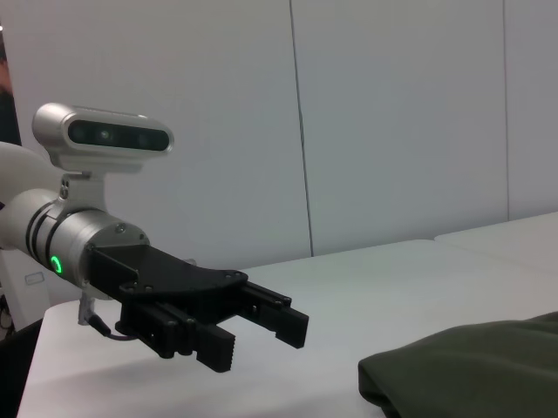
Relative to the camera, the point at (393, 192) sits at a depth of 905 mm.
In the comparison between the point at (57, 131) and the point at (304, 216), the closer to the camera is the point at (57, 131).
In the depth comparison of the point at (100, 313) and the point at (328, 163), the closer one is the point at (100, 313).
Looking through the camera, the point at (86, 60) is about 735 mm away.
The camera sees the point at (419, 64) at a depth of 888 mm.
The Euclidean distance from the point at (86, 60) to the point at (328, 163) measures 389 mm.
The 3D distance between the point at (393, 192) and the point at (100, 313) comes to 507 mm.
